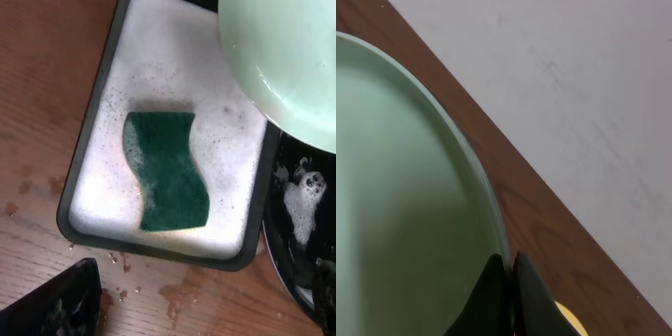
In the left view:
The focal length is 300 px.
how much distance between gripper fingers and the soapy tray @ (157, 254)
[cm] Just the number. 20.9
what's the forward distance to the sponge @ (169, 168) from the fingertips along the gripper's pointing direction
[cm] Just the number. 19.0
From the jaws, how far left or right is the sponge @ (169, 168) in cm? 3.5 left
